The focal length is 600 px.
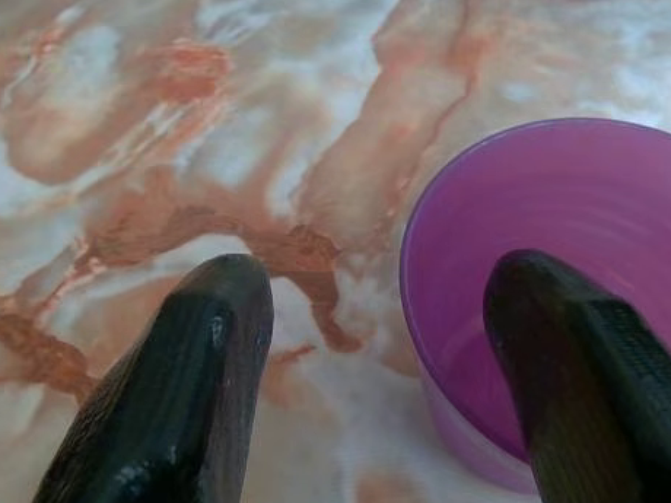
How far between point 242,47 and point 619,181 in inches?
7.37

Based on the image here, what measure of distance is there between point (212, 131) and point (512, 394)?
0.598 ft

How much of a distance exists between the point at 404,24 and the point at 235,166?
106mm

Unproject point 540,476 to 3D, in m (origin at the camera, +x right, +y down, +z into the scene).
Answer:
(0.030, 0.033, 0.086)

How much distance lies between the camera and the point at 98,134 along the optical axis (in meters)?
0.25

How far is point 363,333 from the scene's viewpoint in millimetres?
191

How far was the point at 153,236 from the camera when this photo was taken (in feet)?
0.72

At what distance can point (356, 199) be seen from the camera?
21.8 cm

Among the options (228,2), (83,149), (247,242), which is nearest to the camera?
(247,242)

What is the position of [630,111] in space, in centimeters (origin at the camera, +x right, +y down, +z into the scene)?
(11.6, -5.5, 22.8)

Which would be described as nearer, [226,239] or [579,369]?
[579,369]

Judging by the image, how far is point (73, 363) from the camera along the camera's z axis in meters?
0.20

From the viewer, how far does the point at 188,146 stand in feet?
0.79

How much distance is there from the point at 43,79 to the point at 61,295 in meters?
0.12

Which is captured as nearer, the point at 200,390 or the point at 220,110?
the point at 200,390

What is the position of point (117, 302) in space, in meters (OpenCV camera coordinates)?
(-0.076, 0.018, 0.206)

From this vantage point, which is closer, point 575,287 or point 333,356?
point 575,287

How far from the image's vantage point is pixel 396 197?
0.22 m

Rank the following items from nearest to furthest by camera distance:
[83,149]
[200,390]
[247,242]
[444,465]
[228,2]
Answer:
[200,390], [444,465], [247,242], [83,149], [228,2]

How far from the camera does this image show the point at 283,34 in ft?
0.89

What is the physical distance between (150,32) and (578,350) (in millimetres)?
268

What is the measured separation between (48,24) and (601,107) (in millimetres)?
264

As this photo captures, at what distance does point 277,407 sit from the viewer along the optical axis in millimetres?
181
